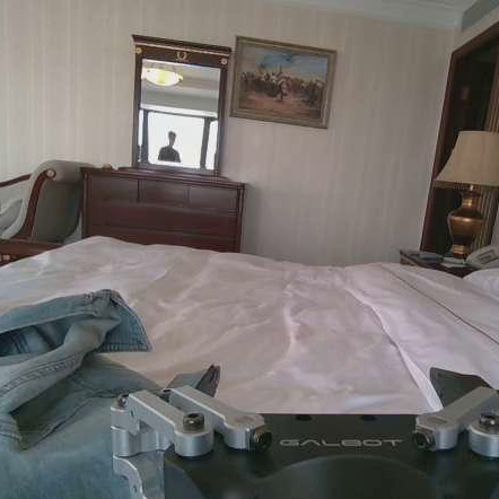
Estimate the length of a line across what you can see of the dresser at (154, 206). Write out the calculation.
Physical span ≈ 114.8 cm
Edges: (84, 200), (241, 215)
Apparent span = √((241 − 84)² + (215 − 200)²) = 158 px
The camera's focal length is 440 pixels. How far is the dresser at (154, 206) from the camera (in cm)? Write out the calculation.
Depth = focal length × physical span ÷ apparent span = 440 × 114.8 ÷ 158 = 319.7 cm
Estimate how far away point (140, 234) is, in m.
3.297
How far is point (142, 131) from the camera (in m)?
3.600
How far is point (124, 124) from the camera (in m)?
3.616
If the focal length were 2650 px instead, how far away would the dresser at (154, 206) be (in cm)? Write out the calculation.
Depth = focal length × physical span ÷ apparent span = 2650 × 114.8 ÷ 158 = 1925.4 cm
